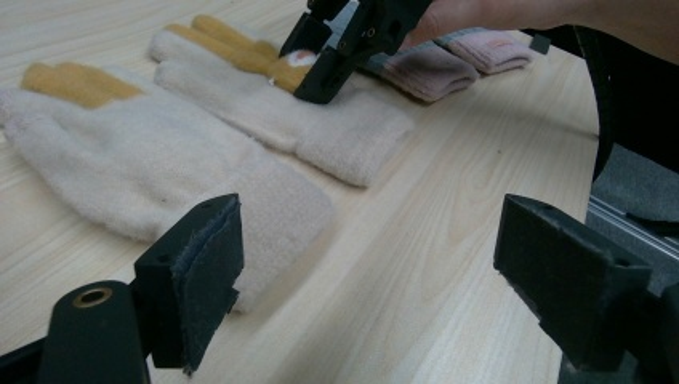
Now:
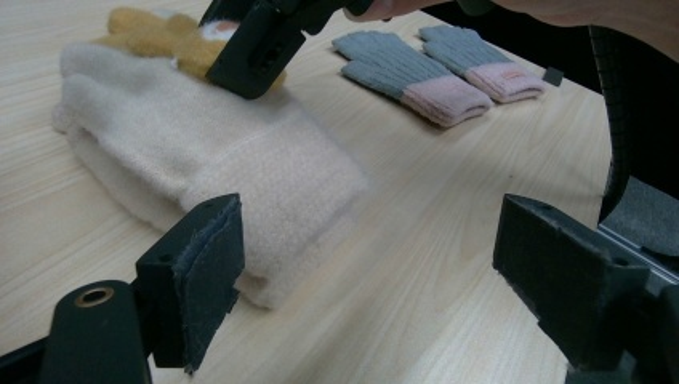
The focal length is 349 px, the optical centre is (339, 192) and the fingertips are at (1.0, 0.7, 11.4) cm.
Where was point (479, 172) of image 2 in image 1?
[466, 148]
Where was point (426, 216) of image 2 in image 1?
[411, 199]
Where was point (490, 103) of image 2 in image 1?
[476, 74]
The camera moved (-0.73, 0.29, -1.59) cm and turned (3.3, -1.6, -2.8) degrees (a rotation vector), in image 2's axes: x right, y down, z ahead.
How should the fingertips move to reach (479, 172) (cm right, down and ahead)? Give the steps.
Match in image 1: (466, 148)
Lens distortion: small
Without the rotation = (466, 148) rotated by (-3.3, 1.6, 2.8) degrees = (478, 174)
Parallax in y = 174 - 172 = 2 px, too small to triangulate
Depth ≈ 26.8 cm
Right of the camera = (x - centre x) * depth / focal length = (479 - 339) * 26.8 / 349 = 10.8 cm
Down from the camera = (y - centre y) * depth / focal length = (172 - 192) * 26.8 / 349 = -1.5 cm
Offset = (right, down, depth) - fingertips = (10.8, -1.5, 26.8) - (1.0, 0.7, 11.4) = (9.8, -2.2, 15.4) cm
If I closed now, would that point be between the fingertips? no
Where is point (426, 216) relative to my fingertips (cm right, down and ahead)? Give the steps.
Match in image 1: (411, 199)
Lens distortion: small
Without the rotation = (411, 199) rotated by (-3.3, 1.6, 2.8) degrees = (421, 223)
Parallax in y = 223 - 216 = 7 px, too small to triangulate
Depth ≈ 22.5 cm
Right of the camera = (x - centre x) * depth / focal length = (426 - 339) * 22.5 / 349 = 5.6 cm
Down from the camera = (y - centre y) * depth / focal length = (216 - 192) * 22.5 / 349 = 1.5 cm
Offset = (right, down, depth) - fingertips = (5.6, 1.5, 22.5) - (1.0, 0.7, 11.4) = (4.6, 0.8, 11.1) cm
If I closed now, would that point be between the fingertips? no
